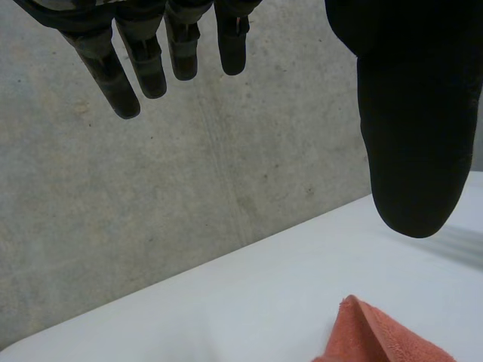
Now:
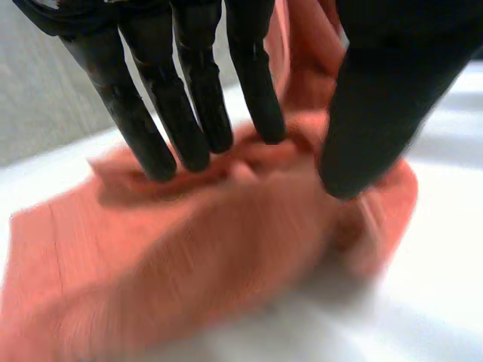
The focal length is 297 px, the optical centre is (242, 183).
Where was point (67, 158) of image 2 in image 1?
[235, 276]
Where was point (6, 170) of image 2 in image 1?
[179, 280]
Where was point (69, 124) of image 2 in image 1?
[229, 235]
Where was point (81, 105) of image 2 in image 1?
[242, 218]
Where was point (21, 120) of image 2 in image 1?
[194, 232]
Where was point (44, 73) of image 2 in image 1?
[217, 191]
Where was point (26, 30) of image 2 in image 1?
[209, 158]
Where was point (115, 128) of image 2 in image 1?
[268, 238]
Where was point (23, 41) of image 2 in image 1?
[206, 167]
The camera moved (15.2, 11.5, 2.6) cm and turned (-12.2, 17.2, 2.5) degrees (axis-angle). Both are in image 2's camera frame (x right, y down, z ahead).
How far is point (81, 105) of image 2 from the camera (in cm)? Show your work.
In image 1: (242, 218)
Lens distortion: small
Without the rotation = (242, 218) rotated by (12.2, -17.2, -2.5) degrees = (150, 156)
Shift in x = 150 - 81 = 69 px
Pixels from centre = 150 - 242 = -92 px
Depth = (focal length * move right - pixels from centre * move ahead) / shift = (297 * 15.2 - (-92) * 2.6) / 69 = (4514.4 - (-239.2)) / 69 = 4753.6 / 69 = 68.9 cm
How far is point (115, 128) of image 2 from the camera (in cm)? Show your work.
In image 1: (268, 238)
Lens distortion: small
Without the rotation = (268, 238) rotated by (12.2, -17.2, -2.5) degrees = (179, 175)
Shift in x = 179 - 115 = 64 px
Pixels from centre = 179 - 242 = -63 px
Depth = (focal length * move right - pixels from centre * move ahead) / shift = (297 * 15.2 - (-63) * 2.6) / 64 = (4514.4 - (-163.8)) / 64 = 4678.2 / 64 = 73.1 cm
